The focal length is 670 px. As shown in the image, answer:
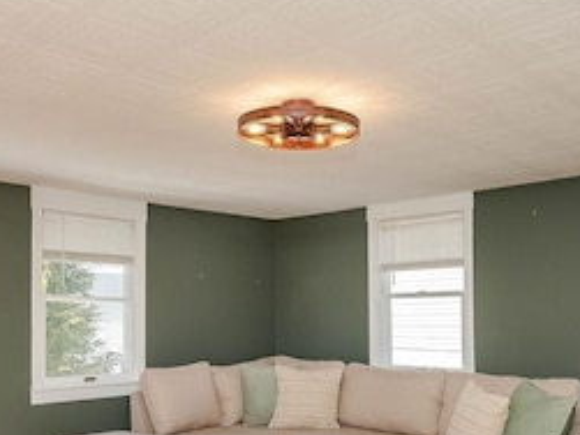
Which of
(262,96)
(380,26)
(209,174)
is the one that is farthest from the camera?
(209,174)

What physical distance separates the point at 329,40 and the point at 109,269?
3.41m

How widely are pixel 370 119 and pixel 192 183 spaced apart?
1802mm

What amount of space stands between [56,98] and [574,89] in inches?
82.7

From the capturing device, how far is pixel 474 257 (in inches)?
196

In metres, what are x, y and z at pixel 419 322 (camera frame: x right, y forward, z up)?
(1.03, 5.30, -0.86)

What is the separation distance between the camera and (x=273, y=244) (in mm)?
6407

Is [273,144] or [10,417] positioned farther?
[10,417]

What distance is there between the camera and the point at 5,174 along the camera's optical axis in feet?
14.1

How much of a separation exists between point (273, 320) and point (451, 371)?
2.06m

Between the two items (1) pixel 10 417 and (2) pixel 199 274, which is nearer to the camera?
(1) pixel 10 417

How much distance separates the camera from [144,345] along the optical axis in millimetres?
5187

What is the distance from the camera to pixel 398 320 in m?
5.44

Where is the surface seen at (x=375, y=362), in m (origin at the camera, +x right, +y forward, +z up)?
(0.70, 5.46, -1.21)

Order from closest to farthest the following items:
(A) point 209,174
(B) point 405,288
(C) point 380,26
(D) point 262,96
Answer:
(C) point 380,26
(D) point 262,96
(A) point 209,174
(B) point 405,288

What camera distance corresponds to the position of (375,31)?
7.22 ft

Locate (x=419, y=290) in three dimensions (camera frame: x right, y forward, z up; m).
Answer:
(1.02, 5.31, -0.60)

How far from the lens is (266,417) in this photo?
4894 mm

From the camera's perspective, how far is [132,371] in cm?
512

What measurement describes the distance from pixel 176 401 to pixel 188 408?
10cm

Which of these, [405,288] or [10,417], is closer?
[10,417]

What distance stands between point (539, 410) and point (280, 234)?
3.21m

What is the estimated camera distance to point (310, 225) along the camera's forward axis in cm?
611
